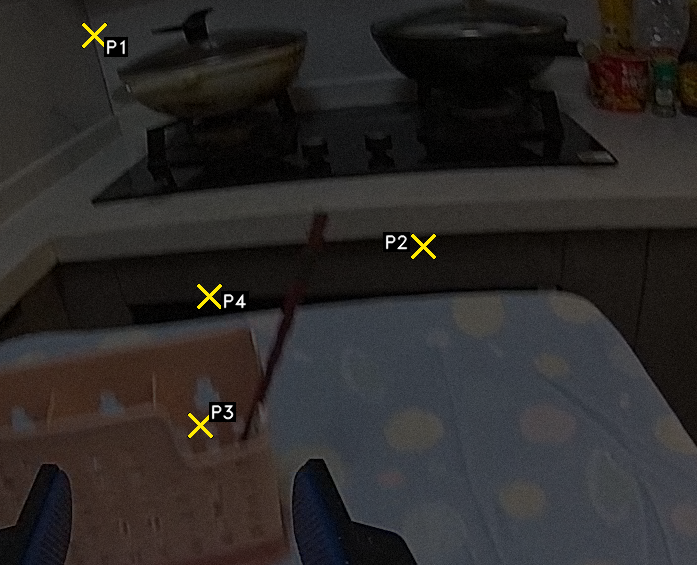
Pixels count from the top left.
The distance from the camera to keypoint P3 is 37.1 centimeters.
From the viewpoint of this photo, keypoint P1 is 121.4 centimeters away.
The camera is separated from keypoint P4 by 81.9 centimeters.
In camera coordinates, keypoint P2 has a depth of 76.3 centimeters.
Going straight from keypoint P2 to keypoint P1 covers 92.4 centimeters.
